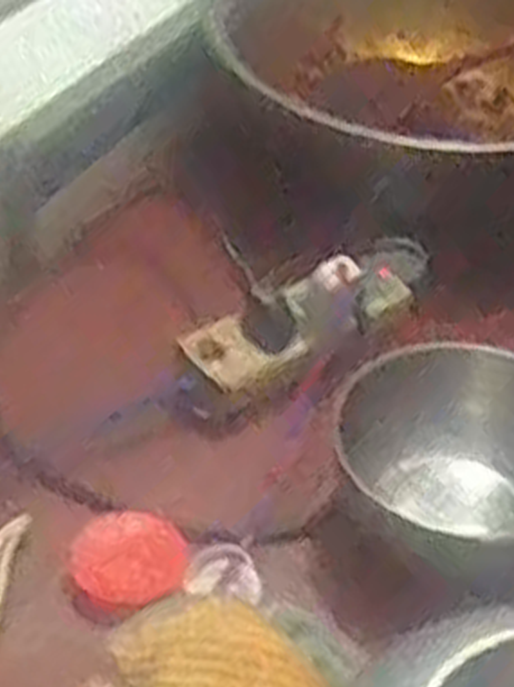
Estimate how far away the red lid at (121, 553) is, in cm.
66.2
